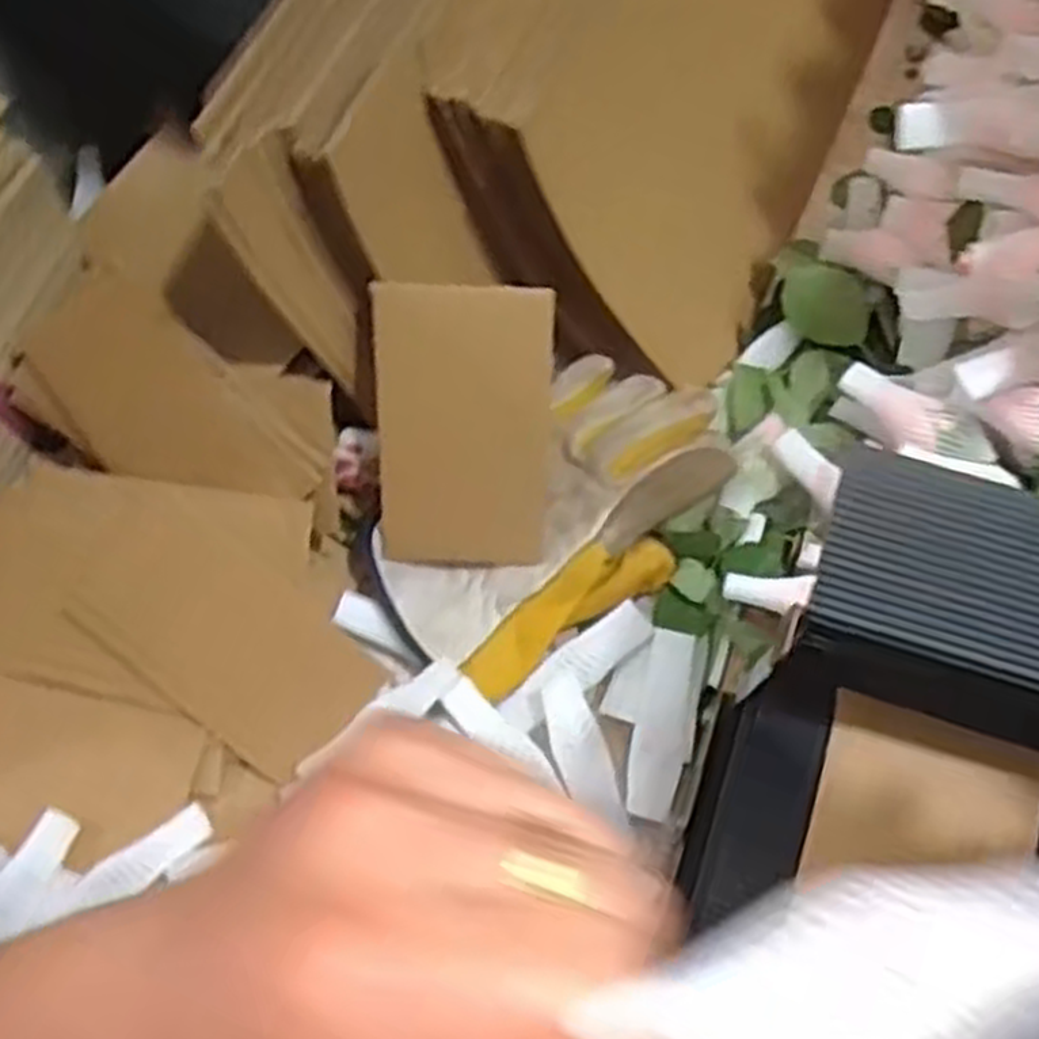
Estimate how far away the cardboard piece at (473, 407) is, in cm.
53.2
